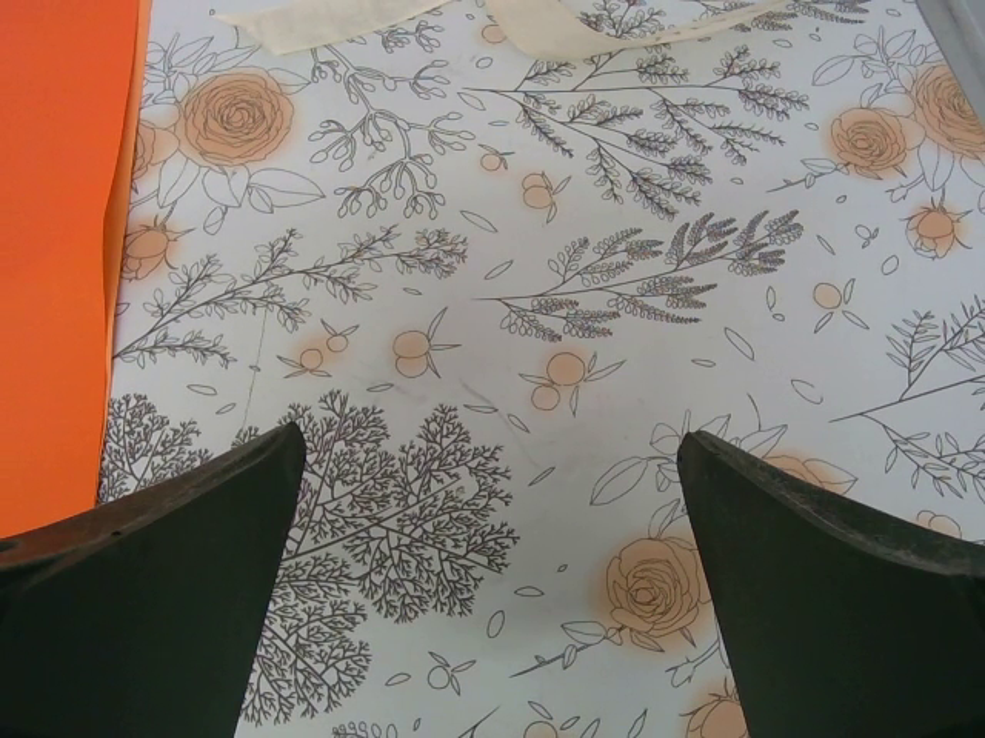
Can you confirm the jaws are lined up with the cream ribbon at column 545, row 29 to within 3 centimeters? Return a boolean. false
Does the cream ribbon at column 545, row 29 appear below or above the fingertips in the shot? The cream ribbon at column 545, row 29 appears above the fingertips in the shot.
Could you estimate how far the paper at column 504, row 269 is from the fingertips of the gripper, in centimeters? I estimate 6.8 centimeters.
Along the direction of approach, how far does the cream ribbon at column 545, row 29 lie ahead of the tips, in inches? Roughly 6.2 inches ahead of the tips.
